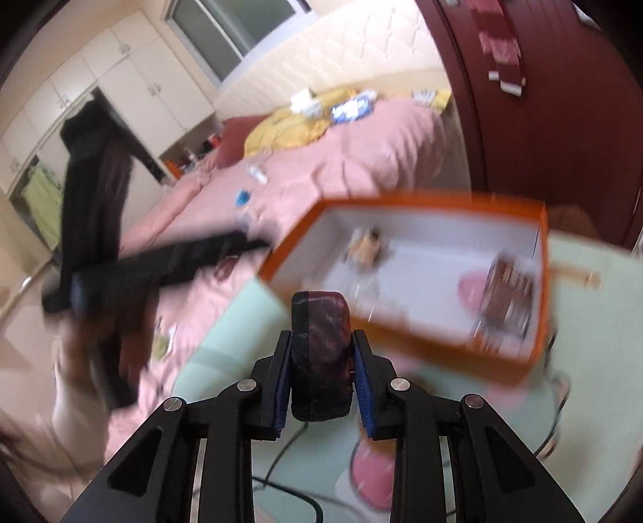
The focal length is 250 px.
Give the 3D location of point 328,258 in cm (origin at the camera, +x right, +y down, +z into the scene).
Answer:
(0.9, -1.7, 30.0)

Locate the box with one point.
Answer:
(539, 281)

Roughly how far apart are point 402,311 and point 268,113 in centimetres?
143.2

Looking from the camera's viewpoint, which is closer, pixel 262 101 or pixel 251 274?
pixel 251 274

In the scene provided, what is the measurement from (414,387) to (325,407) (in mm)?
41

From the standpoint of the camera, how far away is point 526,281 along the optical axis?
144 millimetres

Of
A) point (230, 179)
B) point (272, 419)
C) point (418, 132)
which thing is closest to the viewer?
point (272, 419)

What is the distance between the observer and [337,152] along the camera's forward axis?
0.61 metres

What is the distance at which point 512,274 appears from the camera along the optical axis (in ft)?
0.48

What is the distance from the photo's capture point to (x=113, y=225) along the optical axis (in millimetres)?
114

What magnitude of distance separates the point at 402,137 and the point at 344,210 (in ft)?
1.38

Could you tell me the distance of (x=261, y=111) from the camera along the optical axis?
1.32m

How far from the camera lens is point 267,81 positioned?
1056 millimetres

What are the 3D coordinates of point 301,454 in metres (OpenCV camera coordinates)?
(-0.015, 0.145, 0.160)

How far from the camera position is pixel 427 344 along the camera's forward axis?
130 mm

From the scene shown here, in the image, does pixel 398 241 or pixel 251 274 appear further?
pixel 251 274

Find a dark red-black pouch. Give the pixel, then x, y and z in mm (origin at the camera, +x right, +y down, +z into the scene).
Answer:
(321, 353), at (0, 33, 99)

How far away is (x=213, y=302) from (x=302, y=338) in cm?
41.3

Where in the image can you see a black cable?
(291, 491)

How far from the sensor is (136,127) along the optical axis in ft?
3.95
